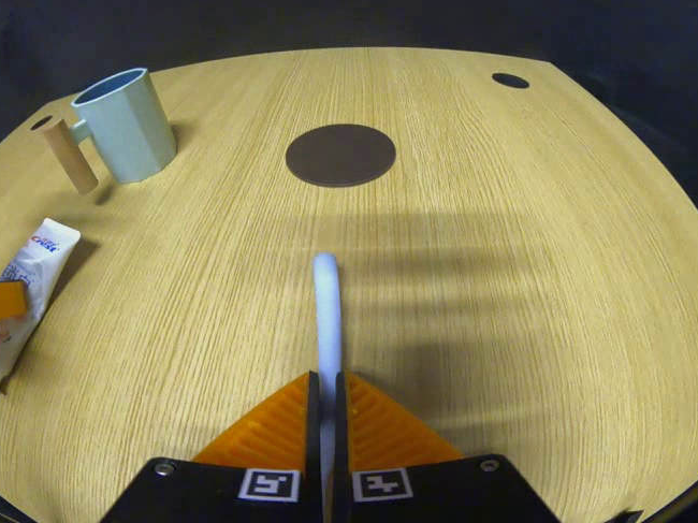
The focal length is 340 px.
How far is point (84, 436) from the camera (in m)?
0.122
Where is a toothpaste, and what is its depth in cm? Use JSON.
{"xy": [43, 257], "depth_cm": 17.9}
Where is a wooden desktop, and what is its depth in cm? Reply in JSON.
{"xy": [511, 265], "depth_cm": 17.7}
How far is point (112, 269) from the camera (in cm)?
20.3
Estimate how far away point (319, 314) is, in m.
0.155
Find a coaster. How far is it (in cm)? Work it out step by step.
Position in the image: (340, 154)
Edge pixels: (285, 155), (395, 155)
Size in pixels = 395 - 285 = 110 px
True size ≈ 8.6 cm
Depth = focal length * true size / size in pixels = 340 * 8.6 / 110 = 26.6 cm
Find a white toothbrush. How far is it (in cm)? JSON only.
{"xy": [326, 309], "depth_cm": 15.5}
